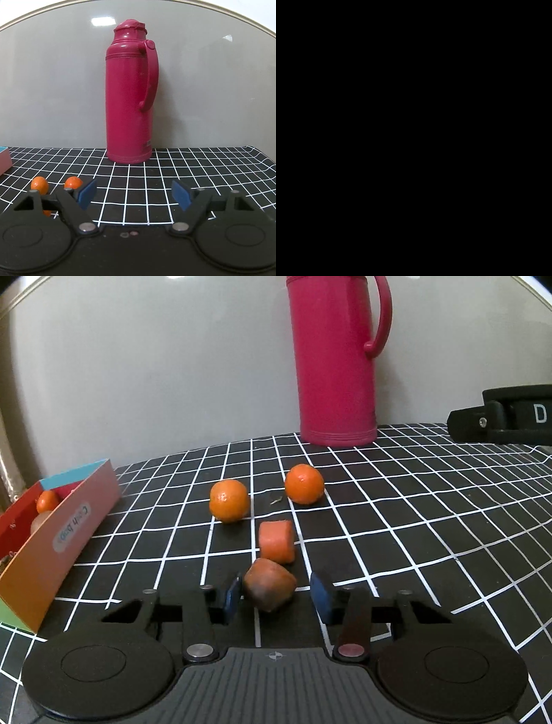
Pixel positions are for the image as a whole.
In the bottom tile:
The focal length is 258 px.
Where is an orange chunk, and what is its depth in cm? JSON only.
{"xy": [276, 541], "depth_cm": 17.0}
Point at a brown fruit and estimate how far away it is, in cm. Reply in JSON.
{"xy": [269, 589], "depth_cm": 14.2}
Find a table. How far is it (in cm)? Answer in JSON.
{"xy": [431, 537], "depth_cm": 18.8}
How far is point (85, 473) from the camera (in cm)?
29.3
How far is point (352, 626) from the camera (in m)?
0.072
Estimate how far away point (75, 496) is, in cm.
21.3
